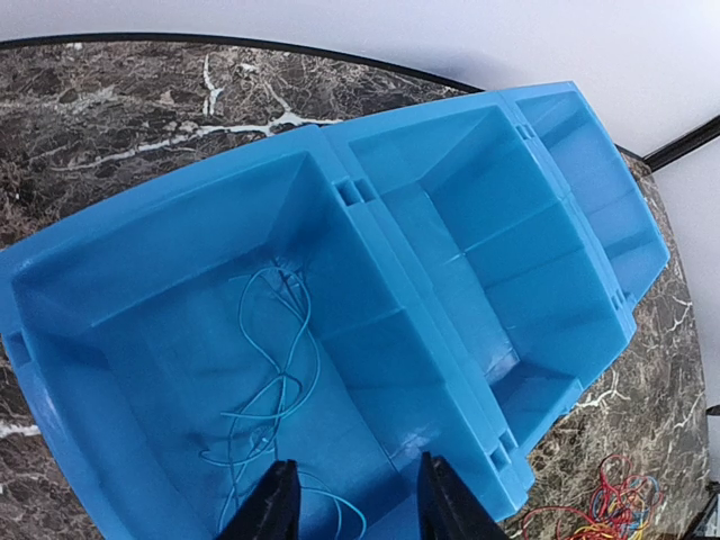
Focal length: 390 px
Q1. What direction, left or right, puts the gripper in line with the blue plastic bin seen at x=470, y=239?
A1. Right

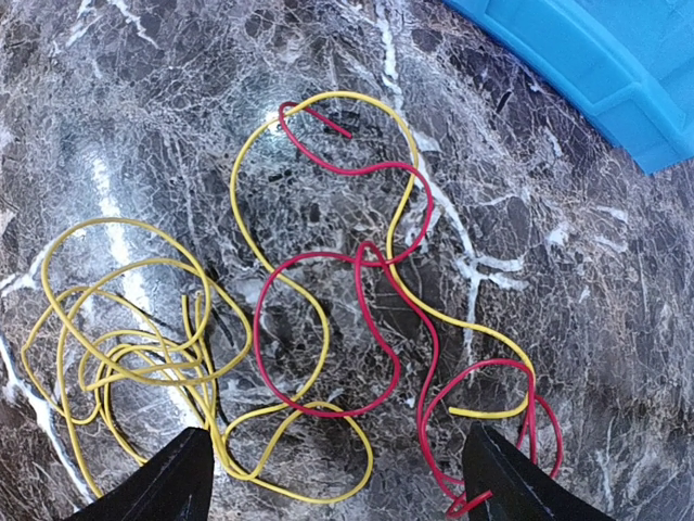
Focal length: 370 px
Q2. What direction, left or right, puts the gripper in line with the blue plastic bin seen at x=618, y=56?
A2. Right

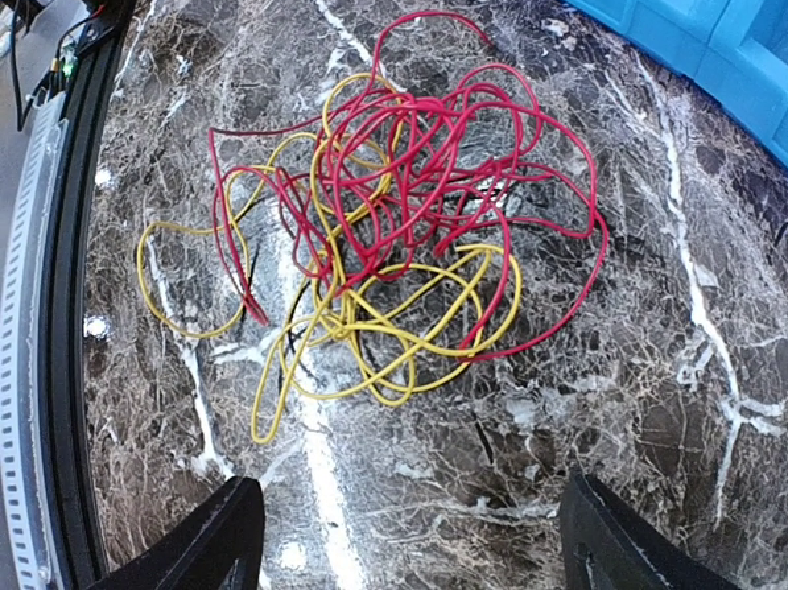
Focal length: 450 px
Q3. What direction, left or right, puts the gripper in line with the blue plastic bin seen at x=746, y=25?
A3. Right

